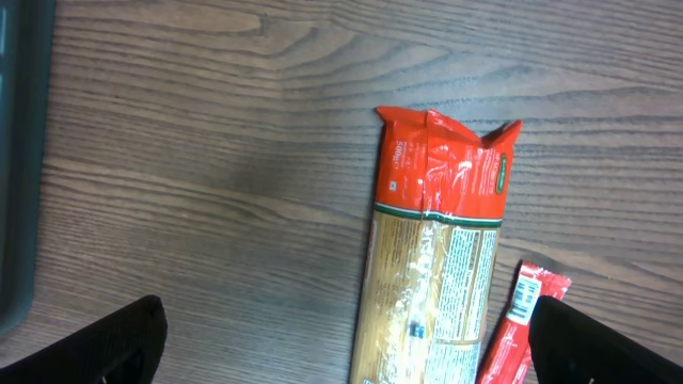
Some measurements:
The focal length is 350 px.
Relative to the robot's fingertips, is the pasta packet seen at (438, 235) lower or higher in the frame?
Higher.
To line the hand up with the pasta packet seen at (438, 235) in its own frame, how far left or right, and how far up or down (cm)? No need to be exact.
6 cm right, 4 cm down.
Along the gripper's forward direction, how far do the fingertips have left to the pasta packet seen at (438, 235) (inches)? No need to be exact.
4 in.
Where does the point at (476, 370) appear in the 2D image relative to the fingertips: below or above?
Below.
